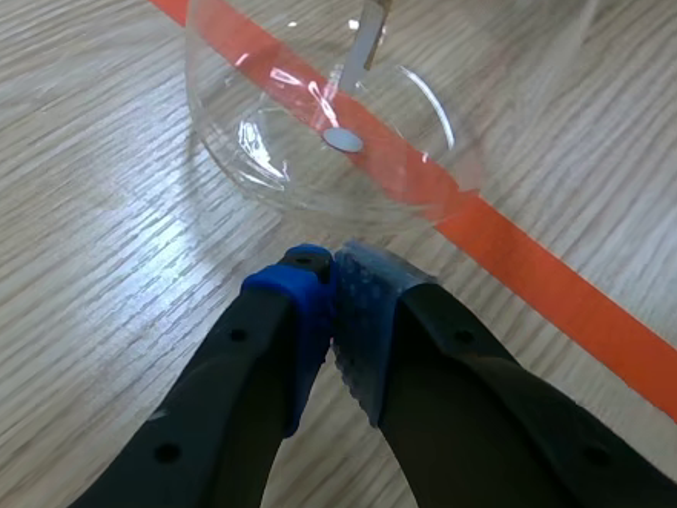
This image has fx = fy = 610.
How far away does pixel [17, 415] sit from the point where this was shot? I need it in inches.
5.0 in

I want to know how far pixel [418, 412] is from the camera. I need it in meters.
0.098 m

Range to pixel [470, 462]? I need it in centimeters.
8.4 cm

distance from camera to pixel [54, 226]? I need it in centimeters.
15.1 cm

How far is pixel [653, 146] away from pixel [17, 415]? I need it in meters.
0.213 m

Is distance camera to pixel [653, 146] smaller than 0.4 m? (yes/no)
yes

